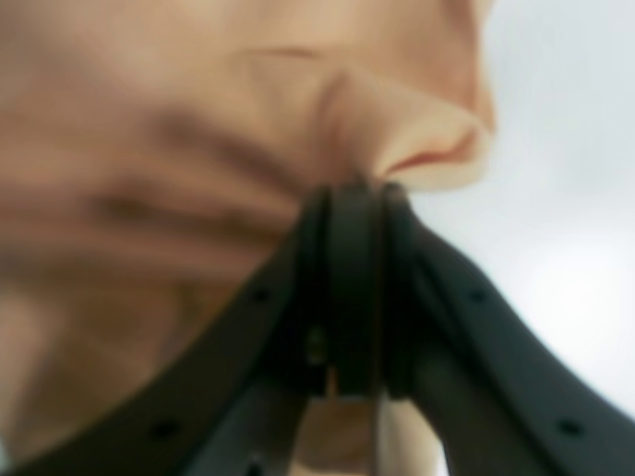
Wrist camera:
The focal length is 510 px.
Of the T-shirt located at (102,145) and the spot at pixel (559,295), which has the smaller depth? -> T-shirt located at (102,145)
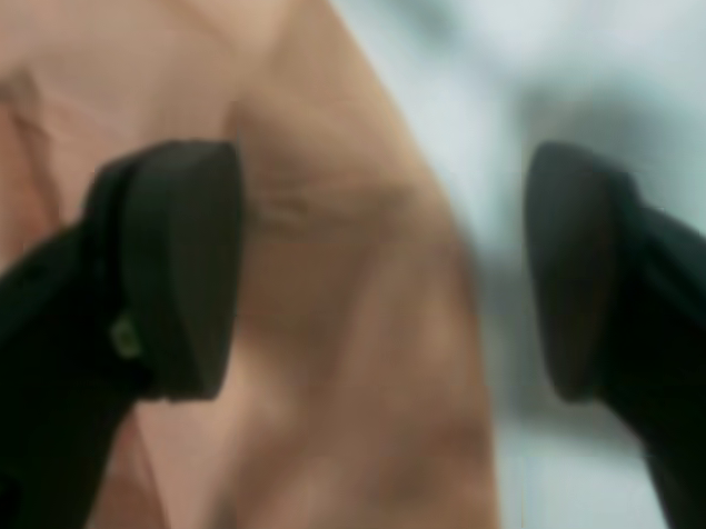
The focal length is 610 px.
Of the spot at pixel (678,190) and the spot at pixel (9,186), which has the smaller depth? -> spot at pixel (678,190)
